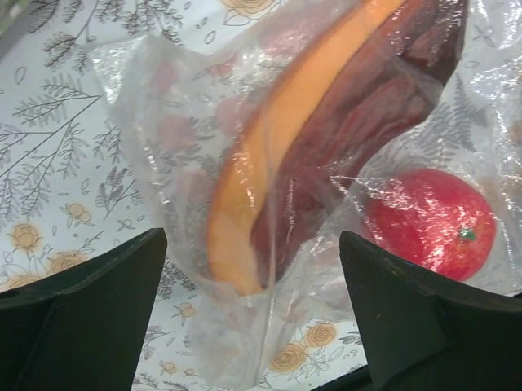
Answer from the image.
* **the red apple @ column 428, row 217 approach-axis distance ahead of gripper:** 27 mm
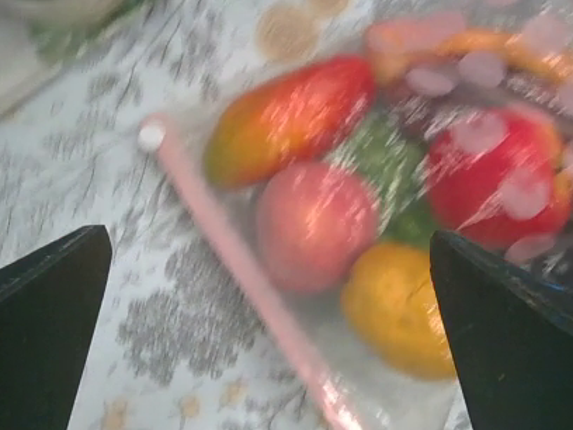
* **the red fruit @ column 497, row 193 approach-axis distance ahead of gripper:** 88 mm
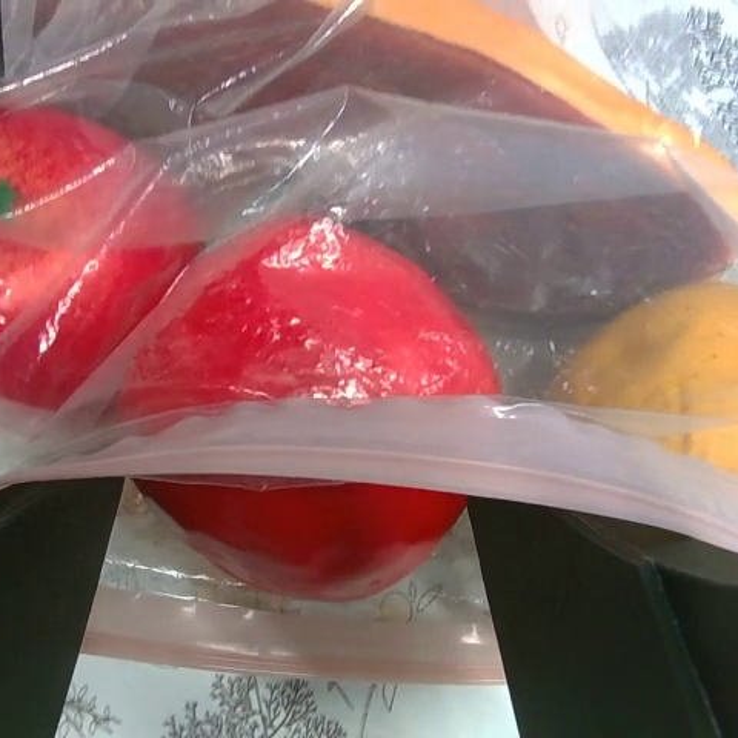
* **the red apple @ column 23, row 234 approach-axis distance ahead of gripper:** 17 mm
